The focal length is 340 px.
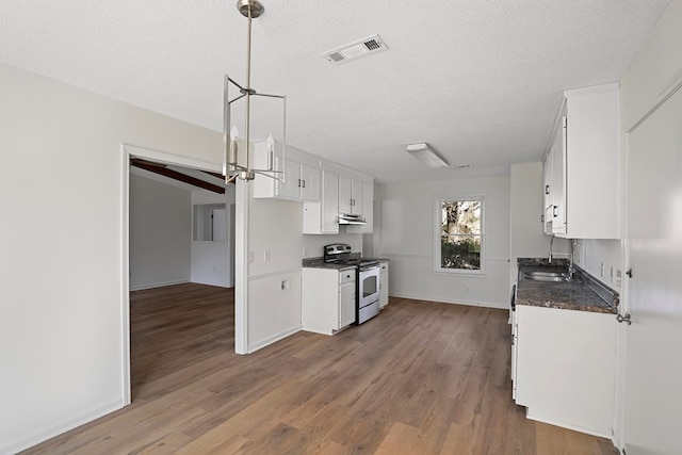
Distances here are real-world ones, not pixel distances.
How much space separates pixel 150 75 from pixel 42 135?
2.76ft

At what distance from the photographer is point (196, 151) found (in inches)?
131

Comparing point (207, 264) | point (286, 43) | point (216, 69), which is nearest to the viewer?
point (286, 43)

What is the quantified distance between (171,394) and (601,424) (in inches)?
130

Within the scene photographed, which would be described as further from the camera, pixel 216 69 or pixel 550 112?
pixel 550 112

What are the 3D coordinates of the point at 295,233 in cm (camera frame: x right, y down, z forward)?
(-63, 9, 473)

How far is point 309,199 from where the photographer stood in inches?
180

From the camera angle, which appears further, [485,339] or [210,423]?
[485,339]

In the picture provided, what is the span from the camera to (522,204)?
508 centimetres

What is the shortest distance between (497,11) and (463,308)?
5.47 meters

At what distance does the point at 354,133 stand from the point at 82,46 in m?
2.32

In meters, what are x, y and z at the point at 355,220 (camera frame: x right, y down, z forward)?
(0.23, -0.12, 5.54)

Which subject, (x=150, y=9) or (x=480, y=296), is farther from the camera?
(x=480, y=296)

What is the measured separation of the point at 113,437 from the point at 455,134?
388cm

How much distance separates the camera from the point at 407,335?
465 cm

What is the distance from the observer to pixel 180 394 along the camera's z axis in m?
2.96

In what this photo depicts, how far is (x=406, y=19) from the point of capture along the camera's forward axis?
1.62 metres

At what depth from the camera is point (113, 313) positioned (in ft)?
8.77

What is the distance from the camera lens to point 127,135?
2.75m

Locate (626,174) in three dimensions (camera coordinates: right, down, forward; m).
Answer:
(1.80, -0.34, 2.17)

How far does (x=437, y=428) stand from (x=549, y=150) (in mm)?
3190

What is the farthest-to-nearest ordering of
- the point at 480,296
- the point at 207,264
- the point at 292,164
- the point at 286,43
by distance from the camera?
the point at 207,264
the point at 480,296
the point at 292,164
the point at 286,43

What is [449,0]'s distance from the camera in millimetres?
1482
